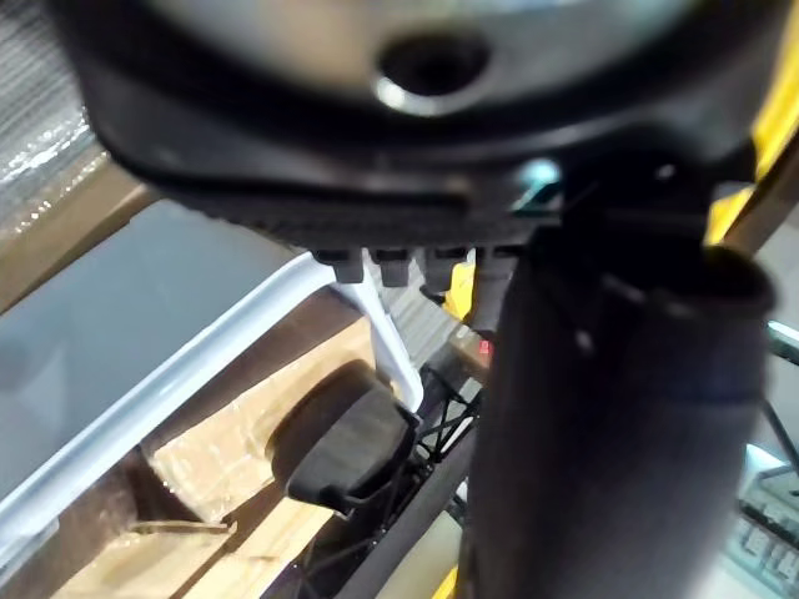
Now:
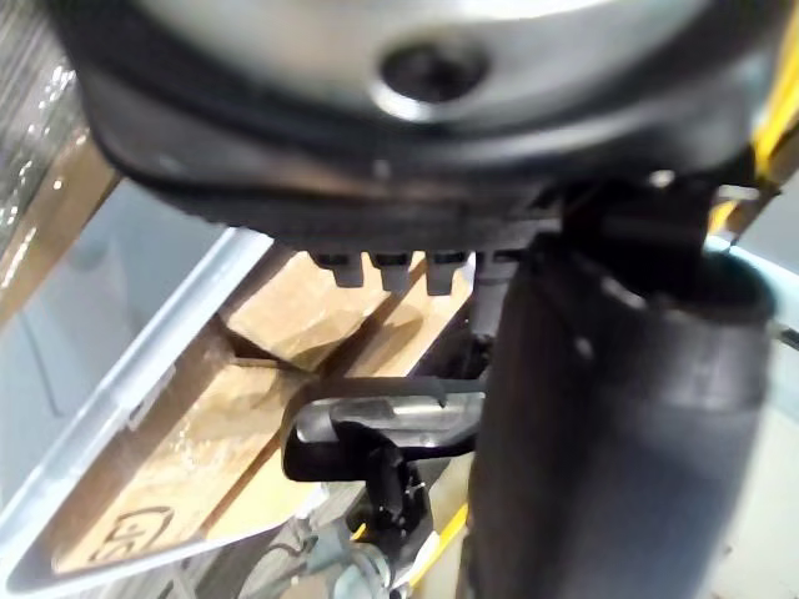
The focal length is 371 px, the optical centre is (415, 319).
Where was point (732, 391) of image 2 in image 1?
moved
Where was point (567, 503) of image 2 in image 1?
on the gripper
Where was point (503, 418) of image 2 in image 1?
on the gripper
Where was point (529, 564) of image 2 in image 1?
on the gripper
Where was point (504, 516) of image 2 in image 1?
on the gripper
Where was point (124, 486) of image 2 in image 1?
out of view
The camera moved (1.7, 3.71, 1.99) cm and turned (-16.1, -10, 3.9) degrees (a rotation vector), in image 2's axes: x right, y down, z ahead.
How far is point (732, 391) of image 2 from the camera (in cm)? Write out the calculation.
Match in image 1: it moved, so can't triangulate
Depth by eye ~ 4.3 cm
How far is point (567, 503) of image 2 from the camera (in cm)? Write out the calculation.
Match in image 1: it moves with the camera, so can't triangulate
Depth by eye ~ 5.2 cm
